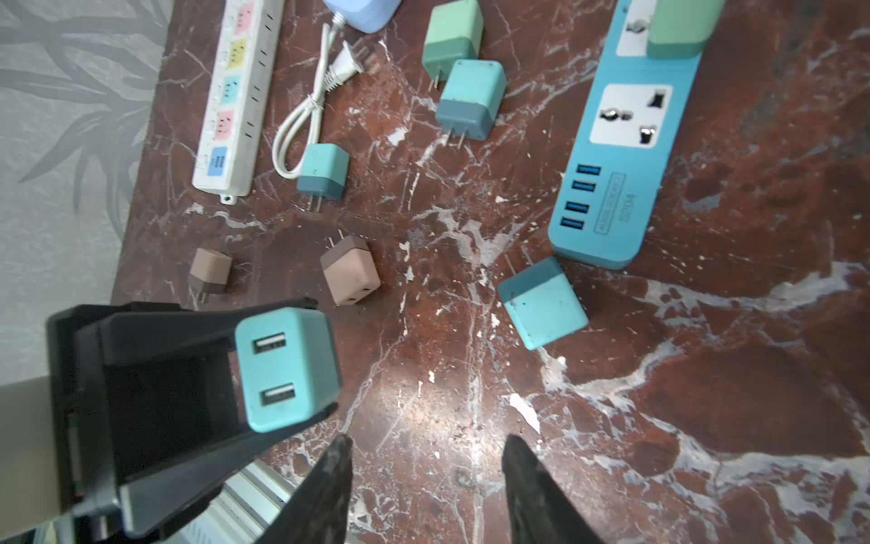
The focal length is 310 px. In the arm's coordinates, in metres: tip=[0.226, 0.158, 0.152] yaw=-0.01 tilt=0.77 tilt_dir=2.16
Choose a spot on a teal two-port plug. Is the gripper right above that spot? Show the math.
Teal two-port plug: pixel (285, 346)
Spot straight below the gripper: (516, 375)
Offset right in the picture: about -0.054 m
Offset up in the picture: about 0.027 m
Picture right, in the arm's axes = (cos(yaw), sin(yaw)) = (cos(-0.01), sin(-0.01)) = (1.000, -0.010)
Picture up, in the arm's axes = (-sin(yaw), cos(yaw)) = (0.010, 1.000)
Move = offset right * picture right + offset up * picture up = -0.054 * (1.000, -0.010) + 0.027 * (0.010, 1.000) = (-0.054, 0.028) m
New position = tip + move = (0.226, 0.158) + (-0.054, 0.028) = (0.172, 0.186) m
Length of the move = sqrt((-0.054)^2 + 0.028^2) = 0.061 m
Lined up (within 0.02 m)? 0.061 >= 0.02, so no
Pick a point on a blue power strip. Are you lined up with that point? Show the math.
Blue power strip: pixel (639, 95)
Spot straight below the gripper: (516, 375)
Offset right in the picture: about 0.083 m
Offset up in the picture: about 0.155 m
Picture right, in the arm's axes = (cos(yaw), sin(yaw)) = (cos(-0.01), sin(-0.01)) = (1.000, -0.010)
Picture up, in the arm's axes = (-sin(yaw), cos(yaw)) = (0.010, 1.000)
Move = offset right * picture right + offset up * picture up = 0.083 * (1.000, -0.010) + 0.155 * (0.010, 1.000) = (0.085, 0.154) m
New position = tip + move = (0.226, 0.158) + (0.085, 0.154) = (0.311, 0.312) m
Length of the move = sqrt(0.085^2 + 0.154^2) = 0.176 m
Lined up (within 0.02 m)? 0.176 >= 0.02, so no
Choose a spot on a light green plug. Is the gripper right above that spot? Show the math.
Light green plug: pixel (684, 19)
Spot straight below the gripper: (516, 375)
Offset right in the picture: about 0.099 m
Offset up in the picture: about 0.169 m
Picture right, in the arm's axes = (cos(yaw), sin(yaw)) = (cos(-0.01), sin(-0.01)) = (1.000, -0.010)
Picture up, in the arm's axes = (-sin(yaw), cos(yaw)) = (0.010, 1.000)
Move = offset right * picture right + offset up * picture up = 0.099 * (1.000, -0.010) + 0.169 * (0.010, 1.000) = (0.101, 0.168) m
New position = tip + move = (0.226, 0.158) + (0.101, 0.168) = (0.327, 0.326) m
Length of the move = sqrt(0.101^2 + 0.168^2) = 0.196 m
Lined up (within 0.02 m)? 0.196 >= 0.02, so no
